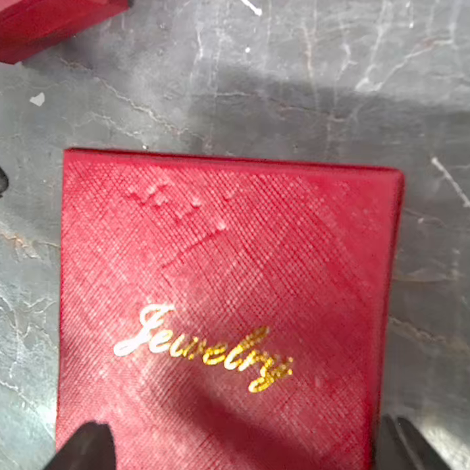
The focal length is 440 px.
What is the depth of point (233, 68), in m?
0.15
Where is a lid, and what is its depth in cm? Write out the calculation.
Pixel: (226, 275)
Endpoints: (59, 358), (381, 378)
Size in pixels = √((381 − 59)² + (378 − 358)²) = 323 px
Real size ≈ 8.0 cm
Distance from the camera = focal length × real size / size in pixels = 440 × 8.0 / 323 = 10.9 cm
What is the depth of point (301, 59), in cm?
13.8
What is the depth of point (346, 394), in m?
0.09
